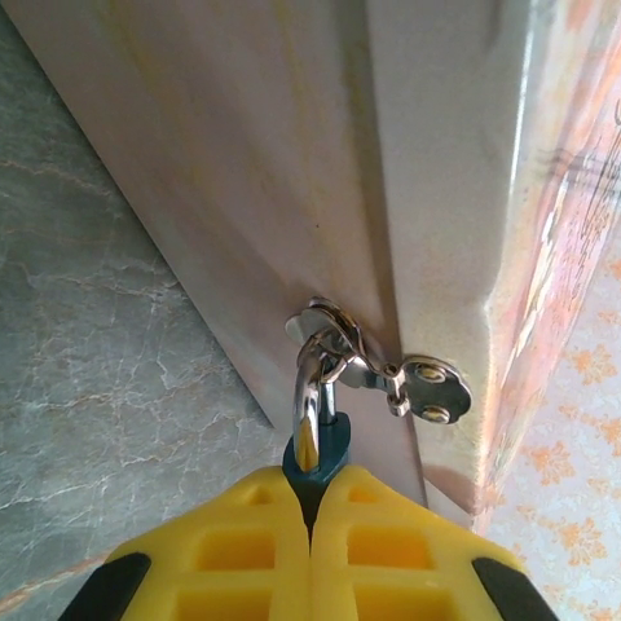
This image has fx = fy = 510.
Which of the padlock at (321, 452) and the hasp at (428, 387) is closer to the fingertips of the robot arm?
Pretty sure it's the padlock.
